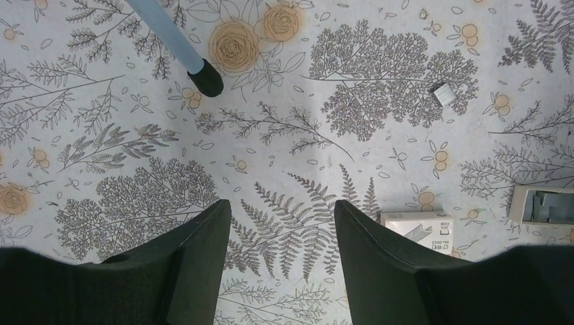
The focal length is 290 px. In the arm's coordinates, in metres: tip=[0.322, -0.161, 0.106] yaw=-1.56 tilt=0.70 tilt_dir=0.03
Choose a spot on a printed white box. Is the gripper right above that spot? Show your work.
Printed white box: at (425, 227)
Going straight down, the gripper lands at: (287, 169)
Offset right in the picture ≈ 0.111 m
Offset up in the picture ≈ -0.043 m
Picture right, in the arm's axes = (cos(yaw), sin(yaw)) = (cos(-1.56), sin(-1.56)) = (0.011, -1.000)
Picture up, in the arm's axes = (-sin(yaw), cos(yaw)) = (1.000, 0.011)
Move = offset right × picture right + offset up × picture up = 0.111 × (0.011, -1.000) + (-0.043) × (1.000, 0.011) = (-0.042, -0.111) m
New position = tip + move = (0.322, -0.161) + (-0.042, -0.111) = (0.280, -0.272) m
Distance to move = √((-0.042)² + (-0.111)²) = 0.119 m
Lined up (within 0.02 m)? 0.119 ≥ 0.02, so no
